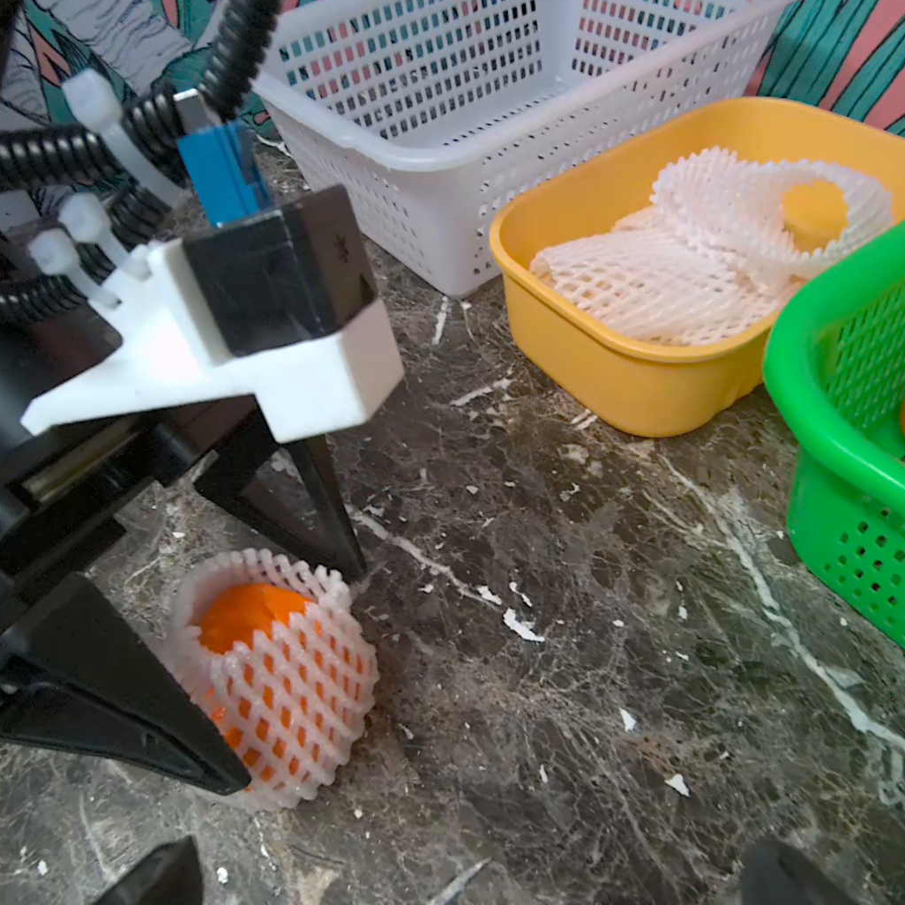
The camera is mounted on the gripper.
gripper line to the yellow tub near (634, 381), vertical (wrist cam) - 21 mm up
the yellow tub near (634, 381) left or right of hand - Right
